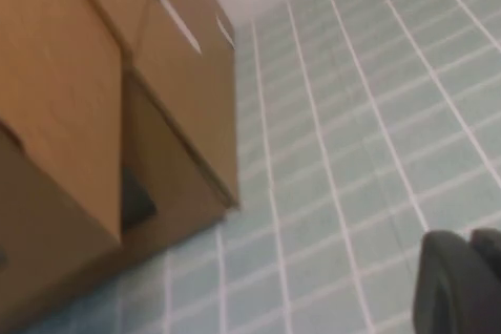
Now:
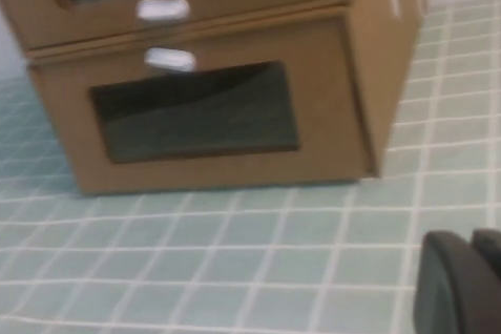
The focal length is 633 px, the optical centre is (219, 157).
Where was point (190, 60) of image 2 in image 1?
hidden
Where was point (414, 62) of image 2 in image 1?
[238, 85]
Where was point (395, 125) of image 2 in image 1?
[239, 151]
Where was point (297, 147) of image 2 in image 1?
[155, 211]
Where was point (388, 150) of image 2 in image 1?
[239, 176]
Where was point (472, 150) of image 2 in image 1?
[306, 149]
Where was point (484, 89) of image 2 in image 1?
[300, 88]
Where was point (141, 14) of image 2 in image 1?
out of view
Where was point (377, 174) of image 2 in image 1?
[237, 204]
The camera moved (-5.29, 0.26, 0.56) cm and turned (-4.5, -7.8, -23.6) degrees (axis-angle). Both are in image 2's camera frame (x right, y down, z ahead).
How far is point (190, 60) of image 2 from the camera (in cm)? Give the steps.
Same point in image 1: hidden, so can't triangulate
Depth ≈ 48.9 cm
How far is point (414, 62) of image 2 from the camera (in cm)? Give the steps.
Same point in image 1: (238, 85)
Lens distortion: small
With the camera's turn undone = (238, 85) rotated by (4.5, 7.8, 23.6) degrees = (362, 66)
Disparity in x = 362 - 414 = -52 px
Pixels from centre = 362 - 219 = 143 px
Depth = (focal length * move right - pixels from centre * move ahead) / disparity = (633 * (-5.29) - 143 * 0.56) / (-52) = (-3348.57 - 80.08) / (-52) = -3428.65 / (-52) = 65.9 cm
